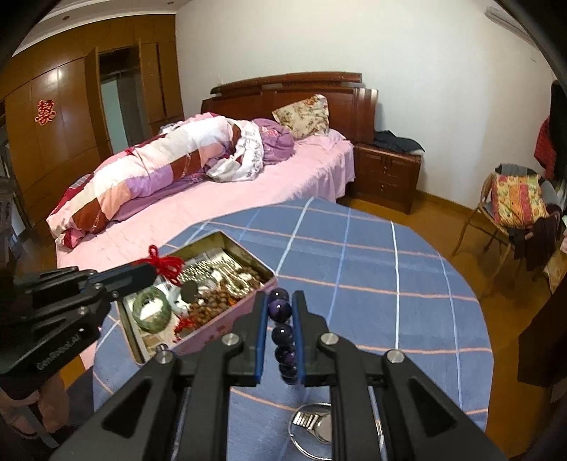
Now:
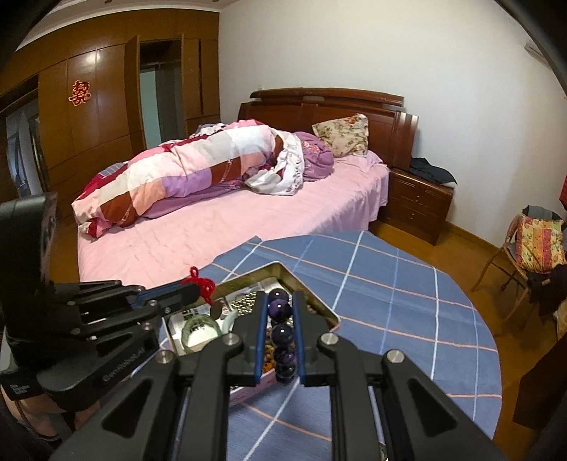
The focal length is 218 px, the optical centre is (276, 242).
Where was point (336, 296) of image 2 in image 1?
[281, 258]
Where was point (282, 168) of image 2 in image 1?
[241, 155]
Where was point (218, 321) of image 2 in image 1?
[165, 292]
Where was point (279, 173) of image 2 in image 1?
[238, 160]
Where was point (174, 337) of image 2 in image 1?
[129, 313]
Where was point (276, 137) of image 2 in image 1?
[234, 126]
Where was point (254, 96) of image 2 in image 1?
[215, 91]
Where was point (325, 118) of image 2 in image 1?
[285, 103]
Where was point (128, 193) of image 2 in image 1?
[96, 200]
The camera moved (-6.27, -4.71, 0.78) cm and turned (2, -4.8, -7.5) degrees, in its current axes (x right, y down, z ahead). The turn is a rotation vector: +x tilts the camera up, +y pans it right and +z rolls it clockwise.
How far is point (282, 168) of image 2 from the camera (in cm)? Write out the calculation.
Same point in image 1: (241, 155)
Lens distortion: too large to triangulate
Depth by eye ≈ 102.3 cm
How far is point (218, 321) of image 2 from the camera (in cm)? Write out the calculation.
Same point in image 1: (165, 292)
Lens distortion: too large to triangulate
Depth by eye ≈ 29.0 cm
